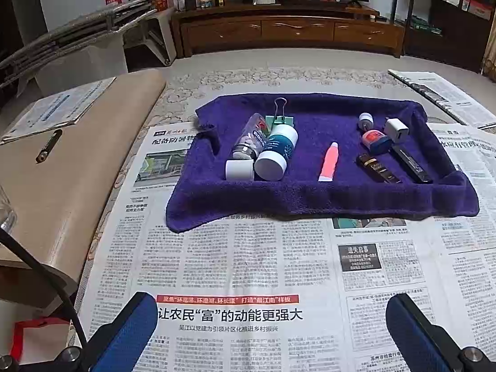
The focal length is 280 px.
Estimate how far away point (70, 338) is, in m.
0.201
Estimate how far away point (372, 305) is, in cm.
22.9
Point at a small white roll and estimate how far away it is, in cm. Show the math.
Pixel: (237, 169)
Opposite edges: (225, 169), (253, 169)
Span in pixels = 253 - 225 = 28 px
Actual span ~ 3.1 cm
Distance from the camera = focal length * actual span / span in pixels = 280 * 3.1 / 28 = 31.0 cm
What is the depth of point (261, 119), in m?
0.351
